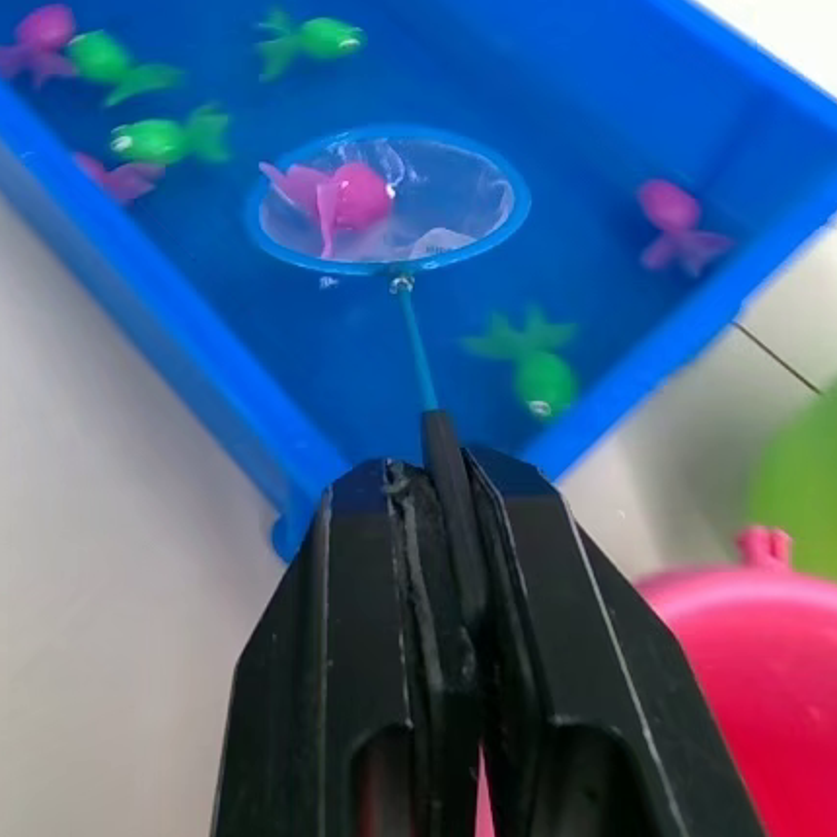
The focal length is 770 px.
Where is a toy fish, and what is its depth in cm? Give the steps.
Location: (96, 51)
Endpoints: (66, 48), (147, 90)
Apparent span = √((147 - 66)² + (90 - 48)²) = 91 px
Actual span ≈ 3.2 cm
Depth = focal length × actual span / apparent span = 770 × 3.2 / 91 = 27.1 cm
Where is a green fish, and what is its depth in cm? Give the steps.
Location: (326, 37)
Endpoints: (260, 48), (343, 22)
Apparent span = √((343 - 260)² + (48 - 22)²) = 87 px
Actual span ≈ 3.3 cm
Depth = focal length × actual span / apparent span = 770 × 3.3 / 87 = 29.2 cm
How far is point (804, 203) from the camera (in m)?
0.208
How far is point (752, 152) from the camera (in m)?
0.244
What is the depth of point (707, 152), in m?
0.254
